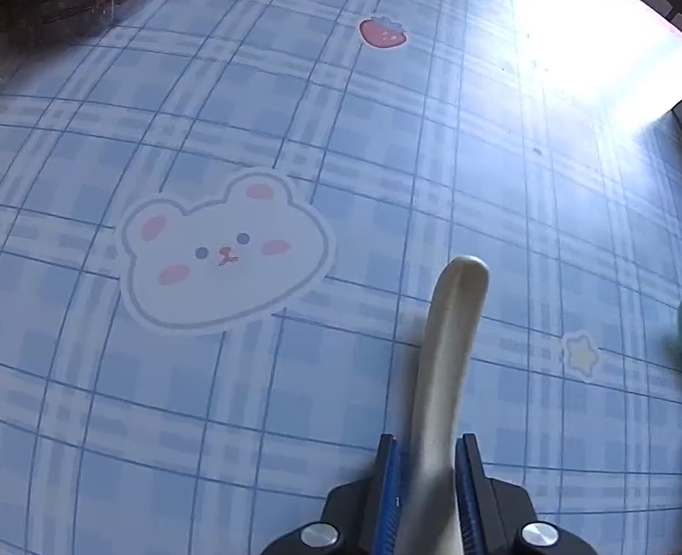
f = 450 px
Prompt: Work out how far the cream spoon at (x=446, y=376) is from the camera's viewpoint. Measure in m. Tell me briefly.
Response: Measured from the camera, the cream spoon at (x=446, y=376) is 0.129 m away.

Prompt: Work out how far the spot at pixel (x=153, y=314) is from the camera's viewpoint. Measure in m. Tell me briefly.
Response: Measured from the camera, the spot at pixel (x=153, y=314) is 0.126 m away.

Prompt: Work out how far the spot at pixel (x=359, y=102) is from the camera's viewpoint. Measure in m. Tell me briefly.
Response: Measured from the camera, the spot at pixel (x=359, y=102) is 0.180 m away.

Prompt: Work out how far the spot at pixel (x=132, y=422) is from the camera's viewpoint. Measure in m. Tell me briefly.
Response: Measured from the camera, the spot at pixel (x=132, y=422) is 0.113 m away.

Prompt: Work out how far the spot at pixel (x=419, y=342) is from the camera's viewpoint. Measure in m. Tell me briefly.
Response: Measured from the camera, the spot at pixel (x=419, y=342) is 0.142 m away.

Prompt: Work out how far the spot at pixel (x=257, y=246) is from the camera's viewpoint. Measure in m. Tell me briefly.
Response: Measured from the camera, the spot at pixel (x=257, y=246) is 0.143 m away.

